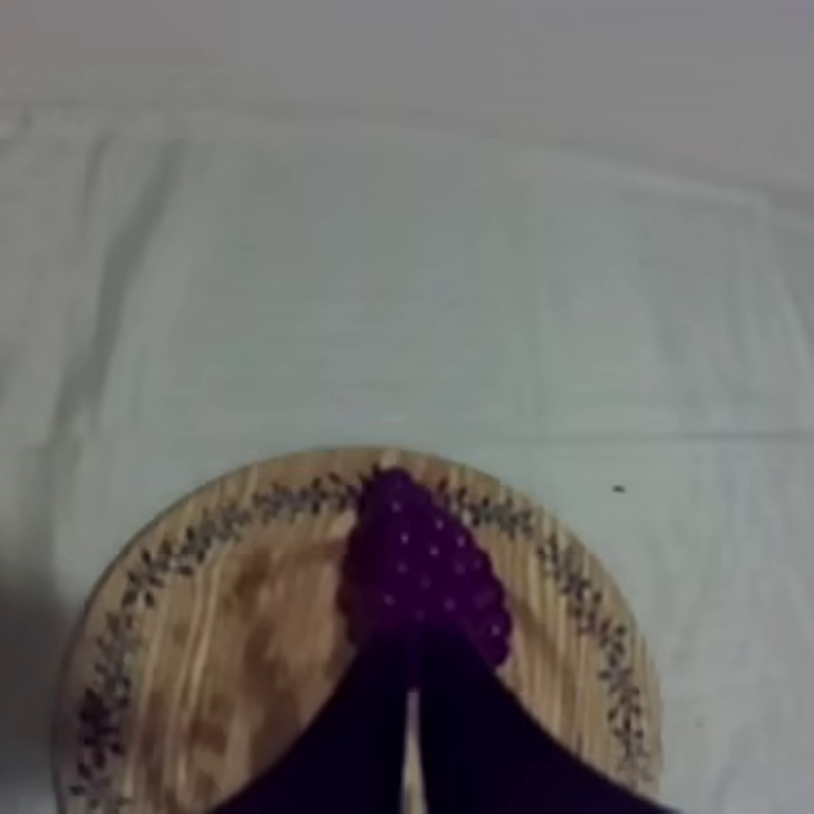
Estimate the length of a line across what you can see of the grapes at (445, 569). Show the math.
Actual size ≈ 9.0 cm
Endpoints: (346, 550), (501, 581)
Size in the image = √((501 − 346)² + (581 − 550)²) = 158 px
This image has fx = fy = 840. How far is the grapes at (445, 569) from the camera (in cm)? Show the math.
Depth = focal length × actual size / size in the image = 840 × 9.0 / 158 = 47.8 cm
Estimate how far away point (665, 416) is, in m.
0.55
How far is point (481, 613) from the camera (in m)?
0.46
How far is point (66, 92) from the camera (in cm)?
50.0
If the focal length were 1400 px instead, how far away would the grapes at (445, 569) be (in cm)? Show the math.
Depth = focal length × actual size / size in the image = 1400 × 9.0 / 158 = 79.7 cm
